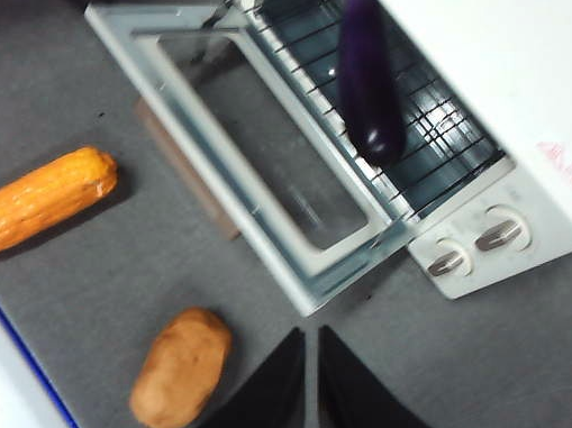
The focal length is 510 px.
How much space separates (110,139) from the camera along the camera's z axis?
477mm

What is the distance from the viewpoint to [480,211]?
362mm

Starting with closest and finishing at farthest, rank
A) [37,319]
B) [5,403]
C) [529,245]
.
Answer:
[529,245] < [5,403] < [37,319]

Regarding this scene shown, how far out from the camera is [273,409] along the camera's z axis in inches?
3.21

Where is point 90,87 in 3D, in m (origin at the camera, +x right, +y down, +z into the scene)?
(-0.184, -0.120, 0.492)

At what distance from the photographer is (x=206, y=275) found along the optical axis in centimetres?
45.1

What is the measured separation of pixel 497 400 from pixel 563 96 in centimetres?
28.6

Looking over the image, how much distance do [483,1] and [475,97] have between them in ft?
0.259

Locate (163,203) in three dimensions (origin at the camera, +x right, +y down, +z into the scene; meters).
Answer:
(-0.111, -0.009, 0.466)

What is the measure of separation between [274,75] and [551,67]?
0.834 ft

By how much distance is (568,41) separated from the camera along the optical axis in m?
0.350

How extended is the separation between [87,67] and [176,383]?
315 millimetres

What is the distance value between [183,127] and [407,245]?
0.240 metres

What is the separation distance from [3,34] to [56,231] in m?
0.205

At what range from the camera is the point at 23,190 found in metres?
0.404

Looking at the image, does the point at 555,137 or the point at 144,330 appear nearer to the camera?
the point at 555,137

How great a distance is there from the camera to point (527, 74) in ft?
1.086

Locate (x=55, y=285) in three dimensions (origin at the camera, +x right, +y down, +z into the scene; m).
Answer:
(-0.186, 0.059, 0.421)

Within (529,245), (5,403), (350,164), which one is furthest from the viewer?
(350,164)

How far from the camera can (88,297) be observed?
424 mm

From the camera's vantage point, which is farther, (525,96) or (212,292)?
(212,292)

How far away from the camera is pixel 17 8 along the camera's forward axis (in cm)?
50.4

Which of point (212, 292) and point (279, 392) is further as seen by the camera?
point (212, 292)
